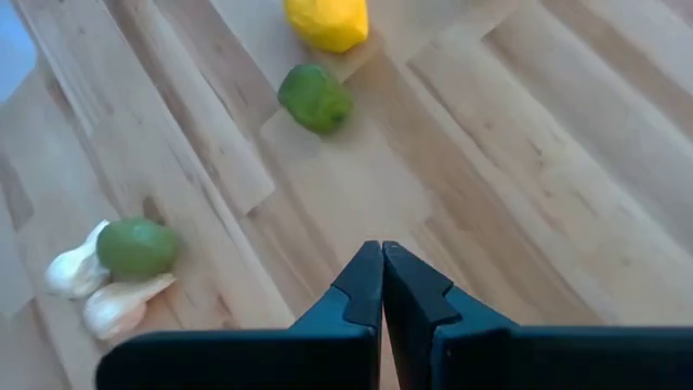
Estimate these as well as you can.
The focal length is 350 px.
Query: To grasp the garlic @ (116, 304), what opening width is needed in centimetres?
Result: 3.4 centimetres
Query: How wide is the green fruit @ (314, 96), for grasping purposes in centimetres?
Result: That'd be about 4.9 centimetres.
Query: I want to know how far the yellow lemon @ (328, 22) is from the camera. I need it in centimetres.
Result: Somewhere near 22.8 centimetres.
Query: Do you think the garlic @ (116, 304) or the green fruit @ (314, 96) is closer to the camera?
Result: The green fruit, by the look of it.
